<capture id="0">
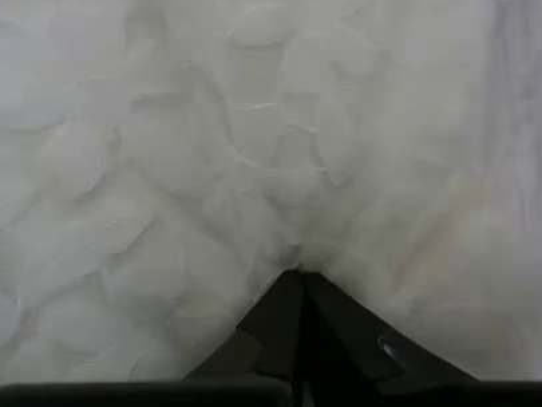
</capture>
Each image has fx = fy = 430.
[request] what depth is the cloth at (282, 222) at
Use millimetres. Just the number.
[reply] 122
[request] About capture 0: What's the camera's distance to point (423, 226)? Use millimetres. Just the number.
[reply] 126
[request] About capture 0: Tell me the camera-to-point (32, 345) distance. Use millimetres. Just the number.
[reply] 104
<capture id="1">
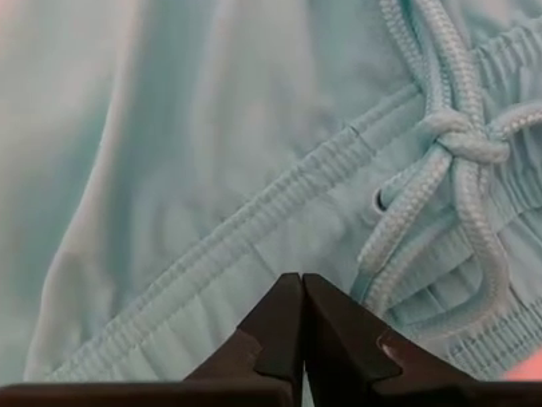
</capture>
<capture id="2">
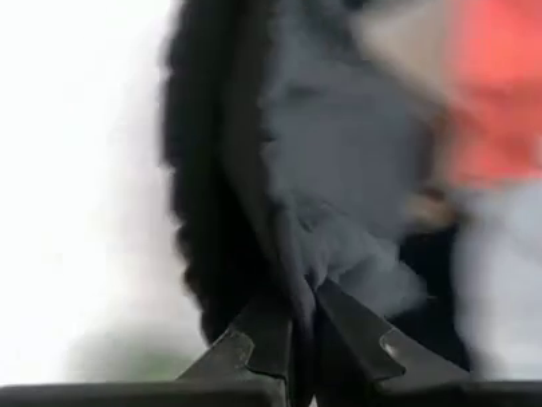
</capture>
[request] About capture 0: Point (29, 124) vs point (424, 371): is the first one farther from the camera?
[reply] Yes
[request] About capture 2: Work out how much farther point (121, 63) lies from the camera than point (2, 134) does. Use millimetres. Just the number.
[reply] 80
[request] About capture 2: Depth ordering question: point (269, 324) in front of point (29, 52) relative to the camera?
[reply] Yes
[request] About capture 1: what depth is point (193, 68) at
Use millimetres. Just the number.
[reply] 124
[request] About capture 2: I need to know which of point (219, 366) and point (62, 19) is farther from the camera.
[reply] point (62, 19)
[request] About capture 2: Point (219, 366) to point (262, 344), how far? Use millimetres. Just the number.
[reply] 9
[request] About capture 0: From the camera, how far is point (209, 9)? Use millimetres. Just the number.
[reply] 121
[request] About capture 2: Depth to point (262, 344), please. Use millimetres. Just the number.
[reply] 68
